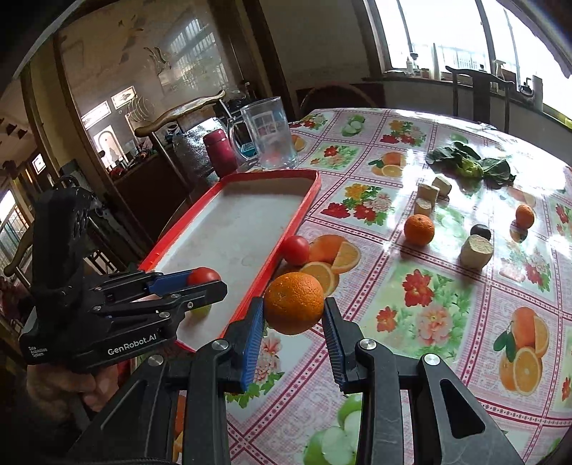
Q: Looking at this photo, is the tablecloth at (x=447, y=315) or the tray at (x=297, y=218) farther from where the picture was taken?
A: tray
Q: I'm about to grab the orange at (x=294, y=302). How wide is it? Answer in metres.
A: 0.031
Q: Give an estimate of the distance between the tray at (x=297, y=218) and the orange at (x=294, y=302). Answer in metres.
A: 0.170
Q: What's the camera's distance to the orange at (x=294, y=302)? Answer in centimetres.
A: 10.8
